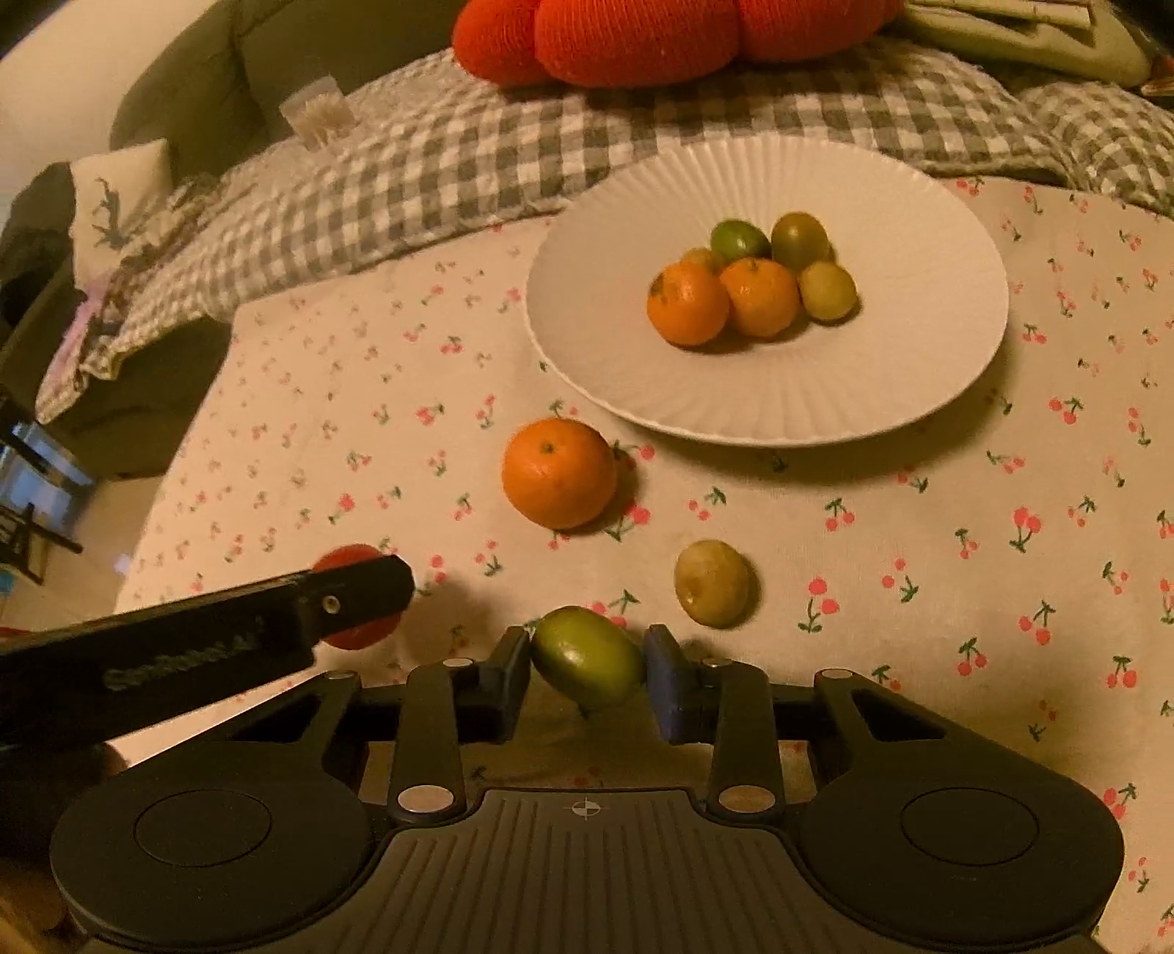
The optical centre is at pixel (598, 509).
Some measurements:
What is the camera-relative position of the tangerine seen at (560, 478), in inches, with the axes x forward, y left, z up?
(7.6, 0.4, 0.4)
